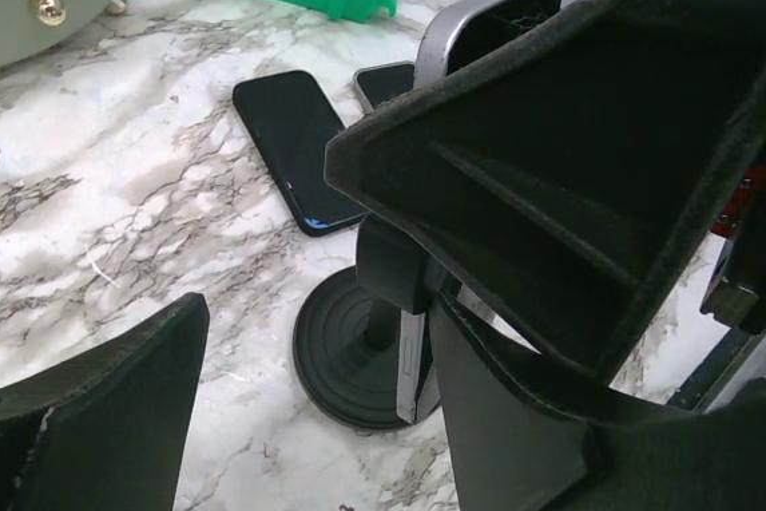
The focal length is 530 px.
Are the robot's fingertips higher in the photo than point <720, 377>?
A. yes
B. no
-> A
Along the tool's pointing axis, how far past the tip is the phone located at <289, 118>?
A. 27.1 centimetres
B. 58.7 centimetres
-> A
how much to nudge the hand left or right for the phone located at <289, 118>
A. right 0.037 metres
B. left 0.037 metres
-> B
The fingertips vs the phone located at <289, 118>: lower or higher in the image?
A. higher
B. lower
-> B
